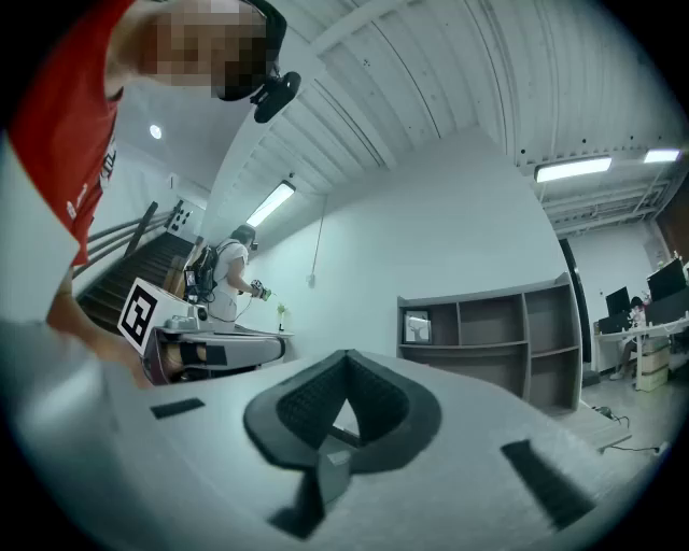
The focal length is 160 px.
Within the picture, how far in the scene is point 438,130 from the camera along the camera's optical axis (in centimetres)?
117.3

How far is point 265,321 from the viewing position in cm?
197.6

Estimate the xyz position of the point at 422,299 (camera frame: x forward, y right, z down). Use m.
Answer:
(0.867, 0.438, 0.158)

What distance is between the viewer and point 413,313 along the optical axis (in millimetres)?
882

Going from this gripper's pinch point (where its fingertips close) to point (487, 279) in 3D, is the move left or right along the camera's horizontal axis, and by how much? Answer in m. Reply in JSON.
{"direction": "right", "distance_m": 0.785}

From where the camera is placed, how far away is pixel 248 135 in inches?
48.39

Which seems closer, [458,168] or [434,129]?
[458,168]

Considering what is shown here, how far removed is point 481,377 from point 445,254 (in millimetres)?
725

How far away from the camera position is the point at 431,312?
2.824 feet

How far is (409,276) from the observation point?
105.2 centimetres

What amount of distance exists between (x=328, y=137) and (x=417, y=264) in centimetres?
158.8

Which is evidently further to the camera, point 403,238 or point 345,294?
point 345,294

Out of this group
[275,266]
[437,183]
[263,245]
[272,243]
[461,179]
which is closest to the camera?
[461,179]

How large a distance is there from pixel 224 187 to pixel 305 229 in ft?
4.737

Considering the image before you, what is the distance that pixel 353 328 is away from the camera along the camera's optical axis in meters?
1.190

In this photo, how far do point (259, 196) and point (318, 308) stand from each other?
6.906 feet

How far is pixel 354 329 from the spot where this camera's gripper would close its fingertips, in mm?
1143

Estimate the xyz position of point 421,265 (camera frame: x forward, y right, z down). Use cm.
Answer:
(102.1, 50.4, -4.4)

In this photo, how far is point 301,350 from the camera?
4.795 ft

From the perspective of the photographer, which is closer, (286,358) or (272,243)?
(286,358)

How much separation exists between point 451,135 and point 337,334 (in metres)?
2.178

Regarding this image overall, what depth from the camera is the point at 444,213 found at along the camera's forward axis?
1022 mm

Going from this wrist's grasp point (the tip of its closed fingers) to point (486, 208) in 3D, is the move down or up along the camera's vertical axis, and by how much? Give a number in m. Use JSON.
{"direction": "up", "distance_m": 0.469}

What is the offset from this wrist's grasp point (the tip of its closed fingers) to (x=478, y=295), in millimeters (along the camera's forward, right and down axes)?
(553, 655, 62)

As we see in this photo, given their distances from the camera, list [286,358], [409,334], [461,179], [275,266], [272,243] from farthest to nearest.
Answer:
[272,243] → [275,266] → [286,358] → [461,179] → [409,334]

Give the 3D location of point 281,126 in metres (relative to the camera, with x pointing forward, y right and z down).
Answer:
(1.330, -0.682, -1.557)

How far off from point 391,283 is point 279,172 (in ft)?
6.715
